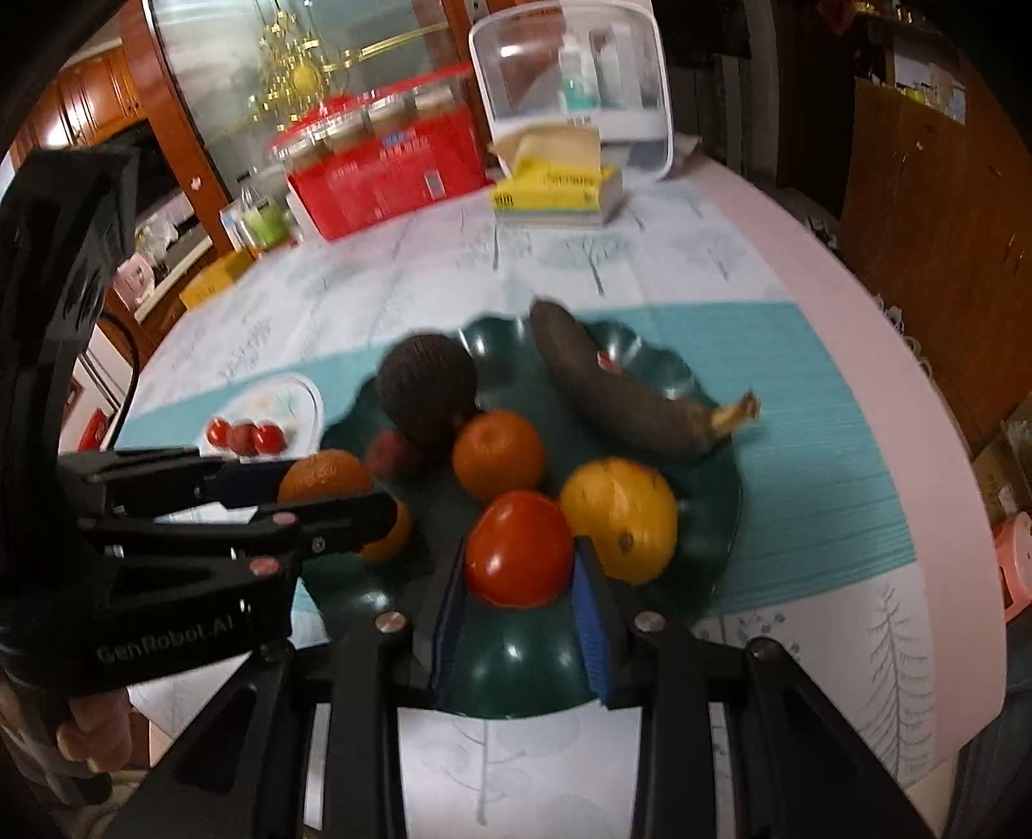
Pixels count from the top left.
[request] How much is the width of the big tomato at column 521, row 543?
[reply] ~3.1 centimetres
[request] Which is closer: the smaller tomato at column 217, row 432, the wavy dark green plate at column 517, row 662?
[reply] the wavy dark green plate
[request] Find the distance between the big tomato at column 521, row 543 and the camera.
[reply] ~10.4 centimetres
